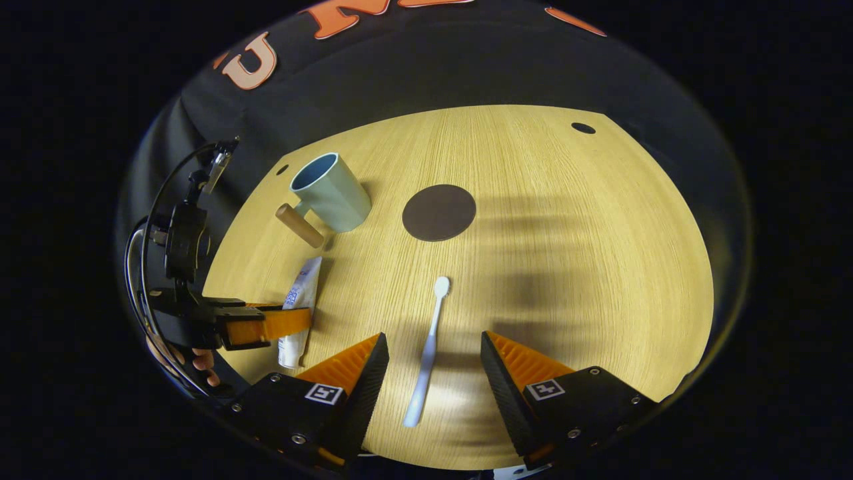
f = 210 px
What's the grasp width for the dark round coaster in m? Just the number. 0.084
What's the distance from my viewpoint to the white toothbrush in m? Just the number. 0.182
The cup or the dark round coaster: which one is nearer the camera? cup
